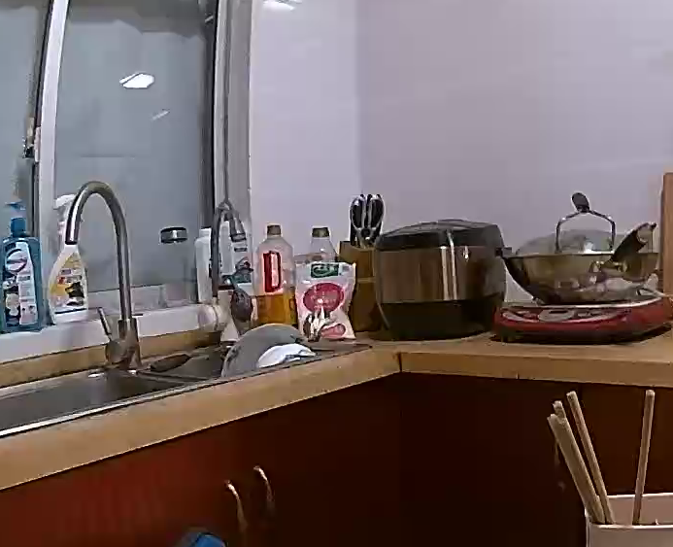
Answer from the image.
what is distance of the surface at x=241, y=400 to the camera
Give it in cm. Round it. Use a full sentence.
In this image, the depth of the surface at x=241, y=400 is roughly 84 cm.
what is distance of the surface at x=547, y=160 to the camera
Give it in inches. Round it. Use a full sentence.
The estimated depth of the surface at x=547, y=160 from the camera is 58 in.
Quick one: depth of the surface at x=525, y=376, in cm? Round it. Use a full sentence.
The range from the camera to the surface at x=525, y=376 is 92 cm.
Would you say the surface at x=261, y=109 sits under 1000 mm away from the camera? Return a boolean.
false
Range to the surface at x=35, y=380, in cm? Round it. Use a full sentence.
The surface at x=35, y=380 appears at a camera distance of 113 cm.
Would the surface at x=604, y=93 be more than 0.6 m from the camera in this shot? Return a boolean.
true
